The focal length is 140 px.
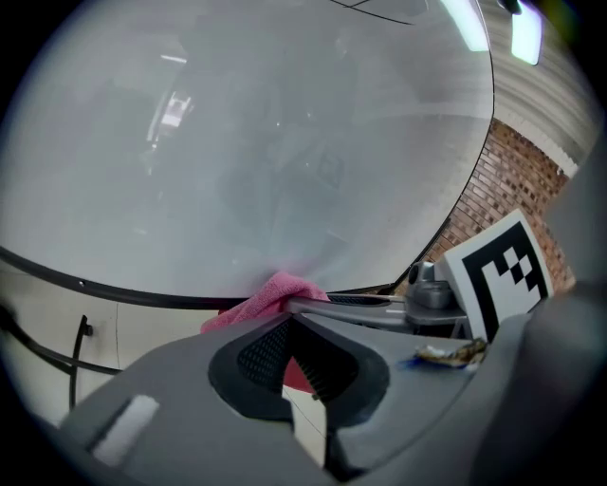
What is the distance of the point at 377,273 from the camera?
1.102 feet

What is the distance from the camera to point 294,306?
0.129 meters

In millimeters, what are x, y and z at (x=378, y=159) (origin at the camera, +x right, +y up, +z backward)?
(91, 104, -152)

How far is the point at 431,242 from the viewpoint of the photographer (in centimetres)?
42.8

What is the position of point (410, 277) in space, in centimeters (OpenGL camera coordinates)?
(10.8, -3.4, -12.6)

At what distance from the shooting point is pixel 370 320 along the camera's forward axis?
0.294 ft

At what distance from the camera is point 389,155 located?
154mm

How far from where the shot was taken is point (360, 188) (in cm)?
16.4

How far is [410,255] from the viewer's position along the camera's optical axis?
40.3cm

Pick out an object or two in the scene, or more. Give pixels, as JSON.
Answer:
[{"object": "pink cloth", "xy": [269, 294]}, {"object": "whiteboard", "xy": [237, 142]}]

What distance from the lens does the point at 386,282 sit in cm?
42.5
